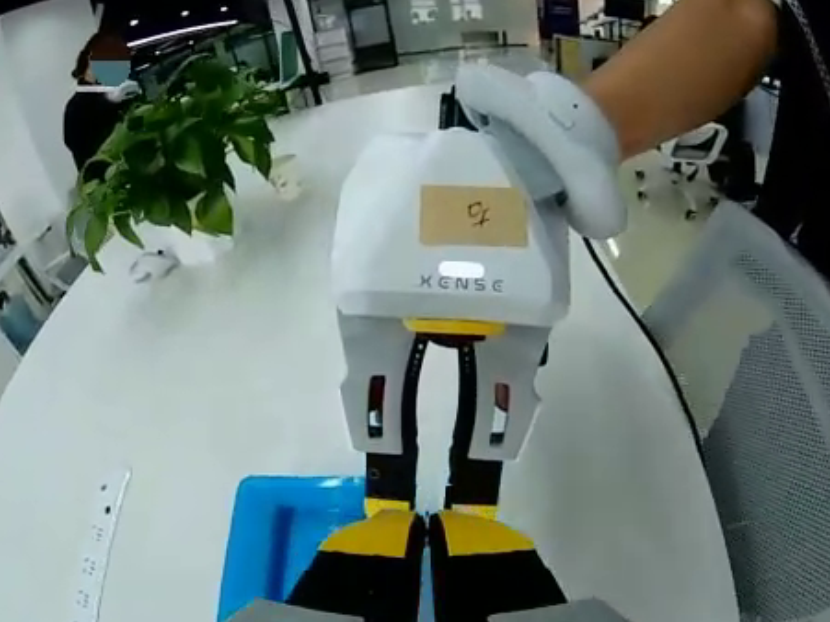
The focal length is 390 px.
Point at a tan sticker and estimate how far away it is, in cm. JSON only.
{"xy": [459, 214], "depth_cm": 8.9}
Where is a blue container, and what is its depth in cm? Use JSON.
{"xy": [282, 514], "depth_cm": 28.3}
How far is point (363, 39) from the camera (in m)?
4.91
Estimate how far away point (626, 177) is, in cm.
212.2
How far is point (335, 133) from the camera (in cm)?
102.7
